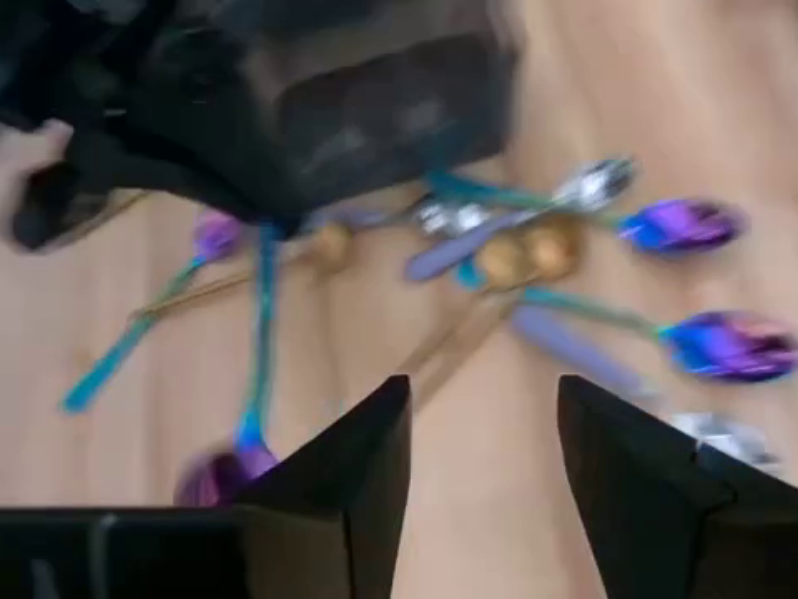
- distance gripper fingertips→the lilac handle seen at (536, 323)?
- 24.2 cm
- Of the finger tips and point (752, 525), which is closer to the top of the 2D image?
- the finger tips
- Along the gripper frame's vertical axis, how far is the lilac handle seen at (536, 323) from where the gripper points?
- 7.9 cm down
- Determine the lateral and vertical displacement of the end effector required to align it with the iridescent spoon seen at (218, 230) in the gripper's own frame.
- 17.4 cm to the left, 3.2 cm down
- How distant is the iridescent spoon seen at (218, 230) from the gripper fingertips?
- 33.7 cm
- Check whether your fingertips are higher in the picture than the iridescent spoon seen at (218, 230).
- no
